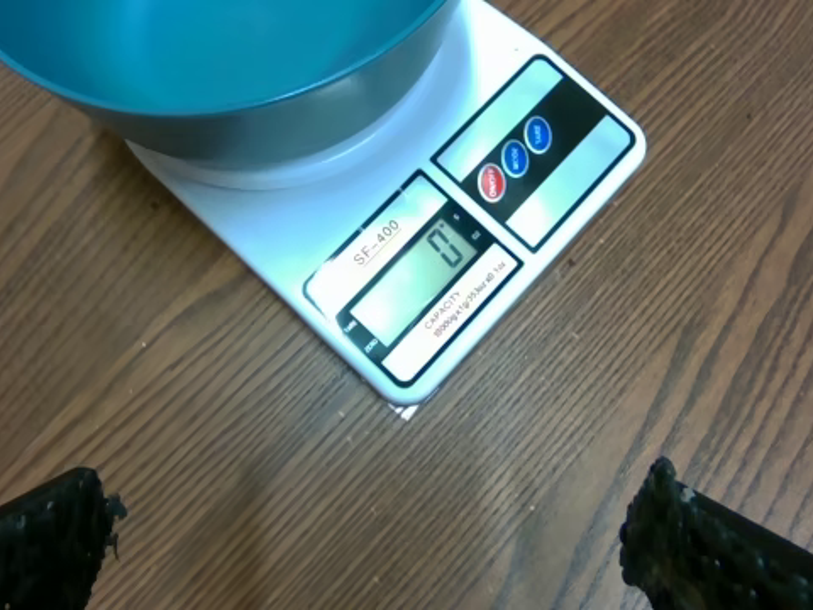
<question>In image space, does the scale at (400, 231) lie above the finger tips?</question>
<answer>Yes</answer>
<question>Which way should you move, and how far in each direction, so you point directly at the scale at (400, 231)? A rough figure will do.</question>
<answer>1 cm to the right, 0 cm up</answer>
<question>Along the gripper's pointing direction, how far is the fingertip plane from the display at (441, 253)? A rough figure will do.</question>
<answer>About 13 cm</answer>
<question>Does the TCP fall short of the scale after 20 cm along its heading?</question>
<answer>No</answer>
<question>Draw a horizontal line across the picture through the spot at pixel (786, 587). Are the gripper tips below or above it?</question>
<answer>Above</answer>
